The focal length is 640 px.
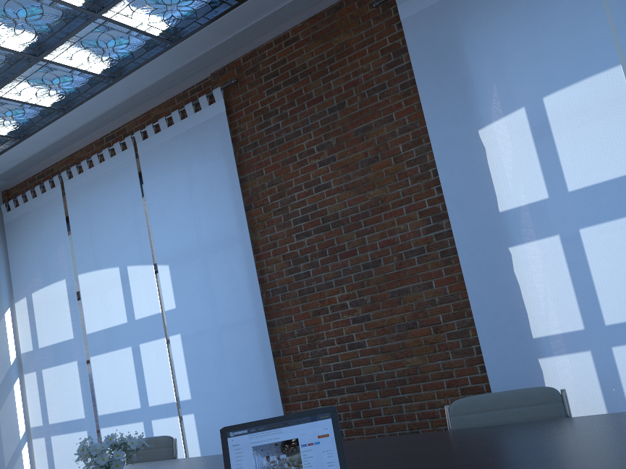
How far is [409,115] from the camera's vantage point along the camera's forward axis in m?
4.88

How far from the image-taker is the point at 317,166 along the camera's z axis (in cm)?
534

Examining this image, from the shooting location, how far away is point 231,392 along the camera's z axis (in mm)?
5691

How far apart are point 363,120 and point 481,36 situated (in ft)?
3.57

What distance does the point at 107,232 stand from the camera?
673 cm

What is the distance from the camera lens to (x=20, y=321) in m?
7.60

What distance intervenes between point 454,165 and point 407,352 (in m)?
1.43

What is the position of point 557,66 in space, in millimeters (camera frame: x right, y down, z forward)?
(1590, -1090, 4204)

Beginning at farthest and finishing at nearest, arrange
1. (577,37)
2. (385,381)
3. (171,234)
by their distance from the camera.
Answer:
(171,234), (385,381), (577,37)

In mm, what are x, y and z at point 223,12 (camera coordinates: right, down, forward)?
(-704, -1756, 5102)

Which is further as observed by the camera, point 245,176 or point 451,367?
point 245,176

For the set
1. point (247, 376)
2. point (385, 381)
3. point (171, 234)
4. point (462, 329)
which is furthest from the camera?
point (171, 234)

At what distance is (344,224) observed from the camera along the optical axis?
5.17 metres

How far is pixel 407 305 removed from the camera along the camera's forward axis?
15.8 feet

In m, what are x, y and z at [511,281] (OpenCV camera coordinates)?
(1.33, 0.32, 4.32)

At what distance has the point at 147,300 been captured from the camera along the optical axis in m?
6.35

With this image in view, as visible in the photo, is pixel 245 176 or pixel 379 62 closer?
pixel 379 62

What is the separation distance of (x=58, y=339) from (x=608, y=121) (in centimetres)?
595

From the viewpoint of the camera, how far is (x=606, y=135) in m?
4.02

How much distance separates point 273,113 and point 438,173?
1703mm

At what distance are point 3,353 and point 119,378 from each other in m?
1.92

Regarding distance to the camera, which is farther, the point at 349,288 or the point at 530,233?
the point at 349,288

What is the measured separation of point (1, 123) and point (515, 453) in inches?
229
